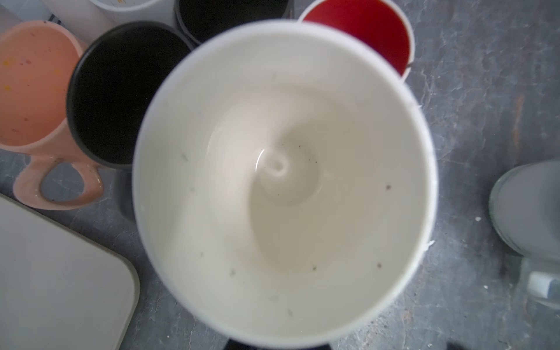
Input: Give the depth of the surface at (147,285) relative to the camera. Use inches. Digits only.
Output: 8.0
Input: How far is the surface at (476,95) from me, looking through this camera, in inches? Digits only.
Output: 8.0
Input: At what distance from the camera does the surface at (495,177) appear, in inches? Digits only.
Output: 7.6
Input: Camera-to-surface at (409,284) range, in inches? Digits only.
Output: 7.3
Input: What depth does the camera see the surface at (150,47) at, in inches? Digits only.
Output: 5.4
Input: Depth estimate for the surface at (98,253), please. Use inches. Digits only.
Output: 8.2
